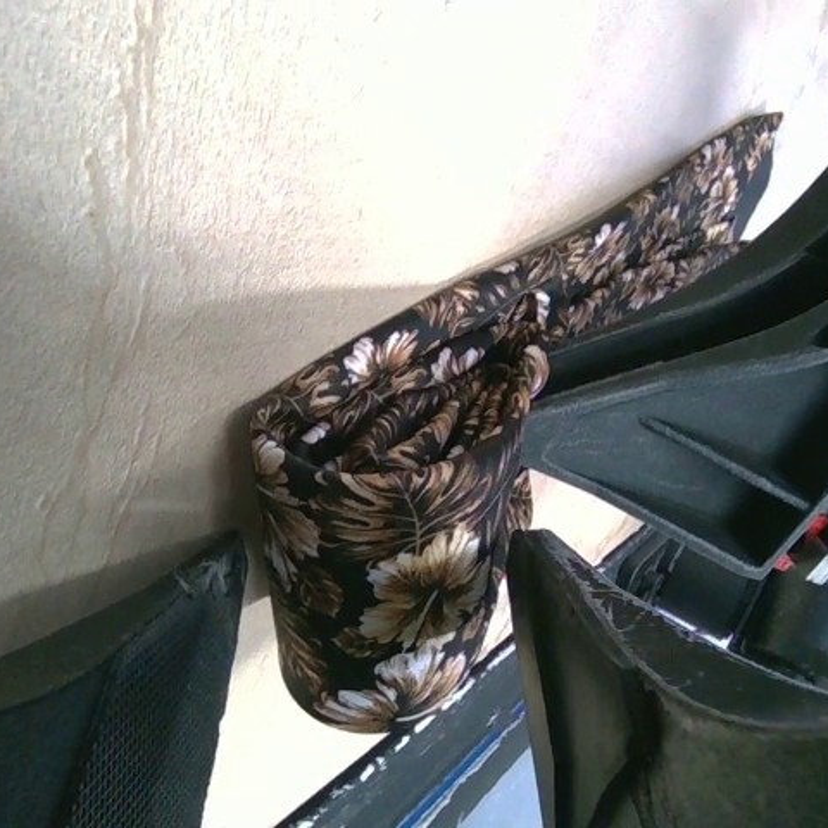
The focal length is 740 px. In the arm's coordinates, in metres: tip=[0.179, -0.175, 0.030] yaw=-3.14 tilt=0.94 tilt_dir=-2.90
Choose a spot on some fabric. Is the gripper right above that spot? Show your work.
Fabric: pixel (385, 432)
Spot straight below the gripper: (391, 546)
Gap right in the picture: about 0.007 m
Gap up in the picture: about 0.021 m
Picture right, in the arm's axes = (cos(yaw), sin(yaw)) = (cos(-3.14), sin(-3.14)) = (-1.000, -0.002)
Picture up, in the arm's axes = (-sin(yaw), cos(yaw)) = (0.002, -1.000)
Move = gap right * picture right + gap up * picture up = 0.007 * (-1.000, -0.002) + 0.021 * (0.002, -1.000) = (-0.007, -0.021) m
Target = tip + move = (0.179, -0.175) + (-0.007, -0.021) = (0.172, -0.196) m
Distance to move = sqrt((-0.007)^2 + (-0.021)^2) = 0.022 m
Lined up (within 0.02 m)? 0.022 >= 0.02, so no
